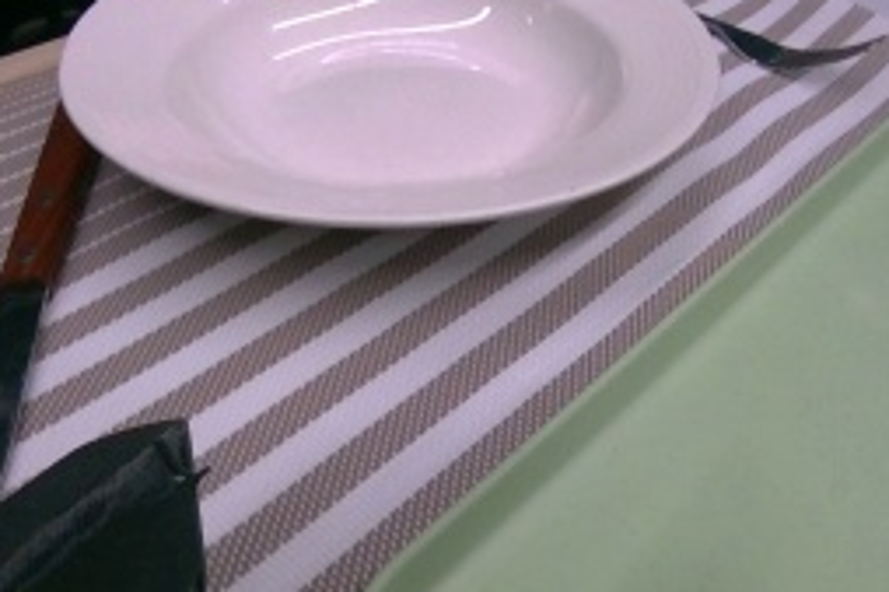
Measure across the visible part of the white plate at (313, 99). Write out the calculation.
True span ≈ 19.1 cm
Edge pixels: (68, 101), (708, 101)
Span in pixels = 708 - 68 = 640 px
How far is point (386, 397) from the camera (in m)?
0.199
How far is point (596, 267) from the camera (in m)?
0.236
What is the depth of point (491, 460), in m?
0.188
